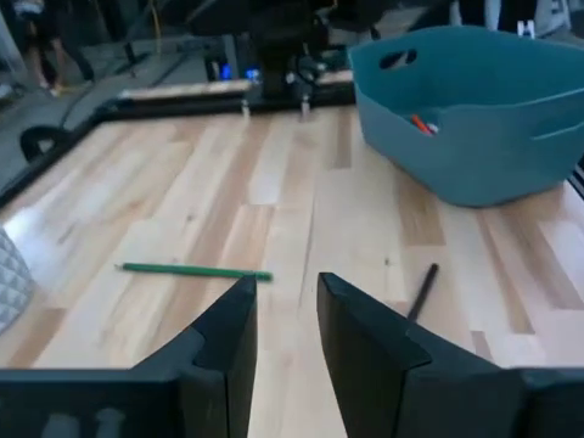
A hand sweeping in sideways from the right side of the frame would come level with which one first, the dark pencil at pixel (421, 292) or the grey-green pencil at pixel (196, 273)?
The dark pencil.

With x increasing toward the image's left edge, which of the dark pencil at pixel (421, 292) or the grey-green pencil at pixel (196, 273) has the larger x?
The grey-green pencil.

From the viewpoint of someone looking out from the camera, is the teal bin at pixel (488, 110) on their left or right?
Right.

